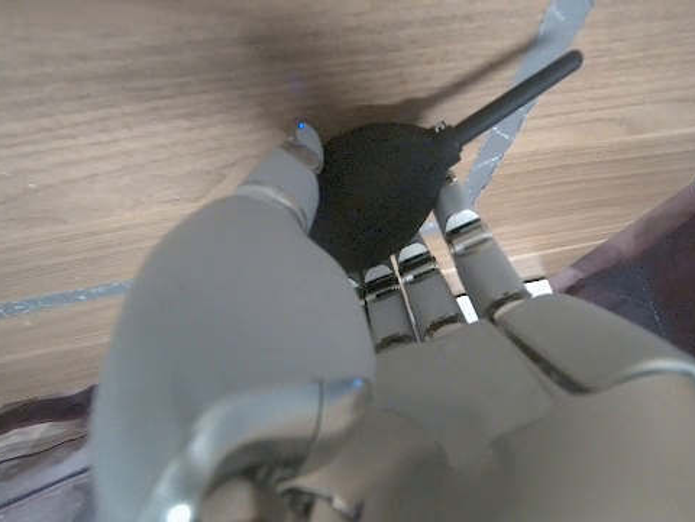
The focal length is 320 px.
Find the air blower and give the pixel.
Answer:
(377, 189)

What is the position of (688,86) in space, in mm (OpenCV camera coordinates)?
(175, -82, 156)

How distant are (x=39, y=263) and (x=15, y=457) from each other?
39.6 cm

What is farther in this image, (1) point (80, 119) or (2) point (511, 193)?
(2) point (511, 193)

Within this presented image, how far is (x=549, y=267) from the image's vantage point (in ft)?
1.31

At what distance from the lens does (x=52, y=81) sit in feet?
0.36

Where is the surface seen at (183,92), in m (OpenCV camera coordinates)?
(-0.057, -0.054, 0.118)

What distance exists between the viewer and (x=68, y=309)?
0.25 m

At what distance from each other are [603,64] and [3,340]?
43.2 cm

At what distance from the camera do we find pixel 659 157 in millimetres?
210

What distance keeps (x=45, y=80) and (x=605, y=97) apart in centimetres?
22.7

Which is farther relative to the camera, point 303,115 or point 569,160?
point 569,160

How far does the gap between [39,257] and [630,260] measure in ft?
2.28

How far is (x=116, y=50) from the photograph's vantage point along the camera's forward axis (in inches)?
4.07

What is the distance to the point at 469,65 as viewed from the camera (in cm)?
12.6

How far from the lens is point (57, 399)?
470 mm

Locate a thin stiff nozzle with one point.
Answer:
(521, 90)

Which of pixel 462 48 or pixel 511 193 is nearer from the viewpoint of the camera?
pixel 462 48

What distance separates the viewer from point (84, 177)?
0.474 feet
